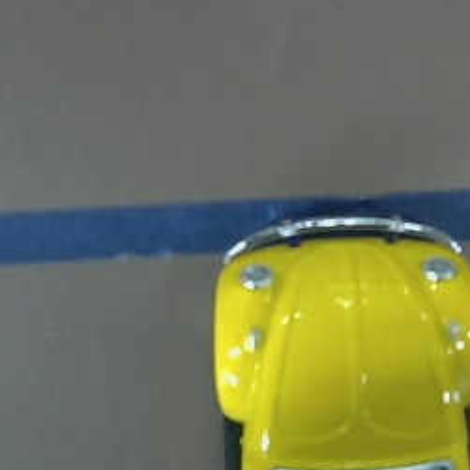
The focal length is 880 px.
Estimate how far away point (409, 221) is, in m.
0.17
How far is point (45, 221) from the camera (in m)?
0.17
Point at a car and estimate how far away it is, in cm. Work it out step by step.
Location: (349, 319)
Opposite edges: (240, 456), (467, 456)
Apparent span = 467 - 240 = 227 px
Real span ~ 3.6 cm
Depth = focal length * real span / apparent span = 880 * 3.6 / 227 = 14.0 cm
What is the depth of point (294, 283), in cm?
14.4
